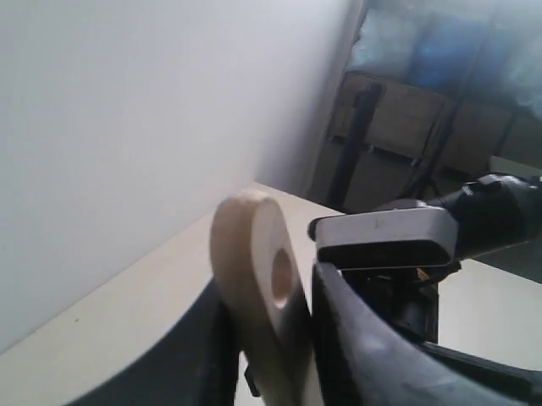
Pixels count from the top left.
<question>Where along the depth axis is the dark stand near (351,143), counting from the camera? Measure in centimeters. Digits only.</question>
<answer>205.6</answer>
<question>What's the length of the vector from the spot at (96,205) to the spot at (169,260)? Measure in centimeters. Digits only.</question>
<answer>19.4</answer>
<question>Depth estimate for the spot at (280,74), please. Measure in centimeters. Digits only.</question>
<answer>88.1</answer>
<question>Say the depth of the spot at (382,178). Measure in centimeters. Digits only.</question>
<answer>297.3</answer>
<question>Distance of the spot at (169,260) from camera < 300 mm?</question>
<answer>no</answer>
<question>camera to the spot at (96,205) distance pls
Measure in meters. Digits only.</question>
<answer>0.493</answer>
